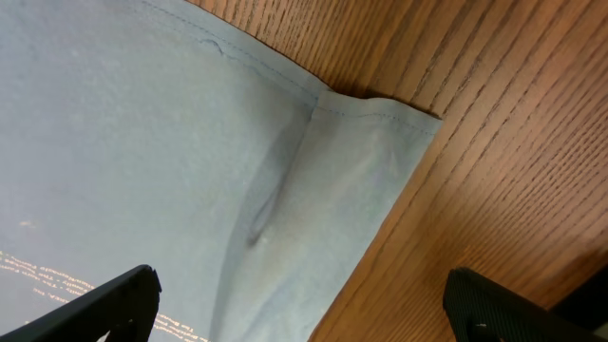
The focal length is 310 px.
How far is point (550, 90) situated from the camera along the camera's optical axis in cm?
15.7

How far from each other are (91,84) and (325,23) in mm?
142

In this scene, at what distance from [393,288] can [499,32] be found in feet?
0.588

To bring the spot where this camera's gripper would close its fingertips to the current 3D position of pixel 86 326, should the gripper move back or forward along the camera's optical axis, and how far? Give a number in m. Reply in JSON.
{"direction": "back", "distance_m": 0.030}

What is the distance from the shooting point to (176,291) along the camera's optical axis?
0.844 feet

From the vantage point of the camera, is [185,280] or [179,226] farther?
[185,280]

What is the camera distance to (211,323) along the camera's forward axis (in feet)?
0.899

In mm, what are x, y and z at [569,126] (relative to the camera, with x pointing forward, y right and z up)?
(164, 144, 23)

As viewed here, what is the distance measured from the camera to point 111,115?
190 millimetres

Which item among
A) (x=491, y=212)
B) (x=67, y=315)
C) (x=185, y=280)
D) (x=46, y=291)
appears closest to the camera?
(x=67, y=315)

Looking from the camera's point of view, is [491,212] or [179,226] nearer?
[491,212]

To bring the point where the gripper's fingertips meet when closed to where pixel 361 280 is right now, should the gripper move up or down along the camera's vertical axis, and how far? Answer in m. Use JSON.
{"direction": "down", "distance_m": 0.049}

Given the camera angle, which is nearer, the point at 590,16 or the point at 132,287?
the point at 132,287

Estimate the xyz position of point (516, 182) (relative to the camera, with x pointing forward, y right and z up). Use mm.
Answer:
(183, 128, -8)

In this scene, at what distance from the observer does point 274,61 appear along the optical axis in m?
0.165

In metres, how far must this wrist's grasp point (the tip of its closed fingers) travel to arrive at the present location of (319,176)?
0.105

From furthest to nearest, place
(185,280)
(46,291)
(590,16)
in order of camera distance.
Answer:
1. (46,291)
2. (185,280)
3. (590,16)

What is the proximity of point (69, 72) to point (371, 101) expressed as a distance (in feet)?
0.581

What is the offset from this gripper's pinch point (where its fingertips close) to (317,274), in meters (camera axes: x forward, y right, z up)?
(0.138, 0.013, -0.044)

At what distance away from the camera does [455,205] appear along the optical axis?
194 mm

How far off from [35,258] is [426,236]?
314 mm

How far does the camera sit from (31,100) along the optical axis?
191 millimetres

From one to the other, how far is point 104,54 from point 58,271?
20.2 centimetres

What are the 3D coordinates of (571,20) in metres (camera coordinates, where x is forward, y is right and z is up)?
(0.142, 0.126, 0.069)

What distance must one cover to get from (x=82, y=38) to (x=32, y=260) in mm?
204

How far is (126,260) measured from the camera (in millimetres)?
247

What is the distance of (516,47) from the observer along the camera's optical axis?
5.90 inches
